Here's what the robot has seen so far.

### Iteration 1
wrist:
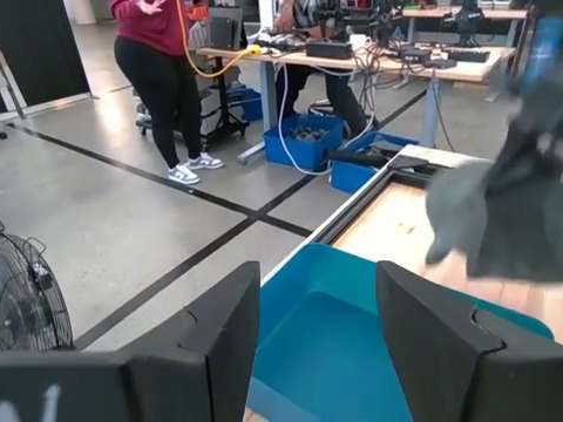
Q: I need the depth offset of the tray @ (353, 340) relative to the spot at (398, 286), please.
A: 32 centimeters farther.

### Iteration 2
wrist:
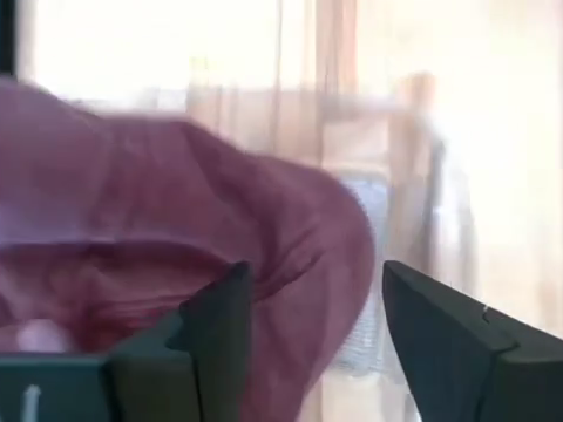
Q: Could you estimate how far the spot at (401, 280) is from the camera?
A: Looks like 9 centimeters.
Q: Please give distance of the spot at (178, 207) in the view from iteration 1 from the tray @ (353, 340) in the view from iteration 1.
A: approx 210 centimeters
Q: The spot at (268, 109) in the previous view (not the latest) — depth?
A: 287 centimeters.
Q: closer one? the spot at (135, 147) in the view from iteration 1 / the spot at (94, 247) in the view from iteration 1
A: That's the spot at (94, 247) in the view from iteration 1.
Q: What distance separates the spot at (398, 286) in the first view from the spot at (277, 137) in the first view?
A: I get 269 centimeters.
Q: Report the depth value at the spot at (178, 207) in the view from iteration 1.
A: Around 237 centimeters.
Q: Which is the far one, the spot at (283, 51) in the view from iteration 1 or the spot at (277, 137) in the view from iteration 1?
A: The farther one is the spot at (277, 137) in the view from iteration 1.
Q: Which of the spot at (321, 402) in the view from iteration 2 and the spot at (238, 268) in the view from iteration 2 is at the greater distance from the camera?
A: The spot at (321, 402) in the view from iteration 2 is farther.
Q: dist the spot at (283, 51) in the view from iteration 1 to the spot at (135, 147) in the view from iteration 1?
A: About 165 centimeters apart.
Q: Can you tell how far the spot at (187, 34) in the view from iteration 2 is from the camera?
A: Close to 26 centimeters.
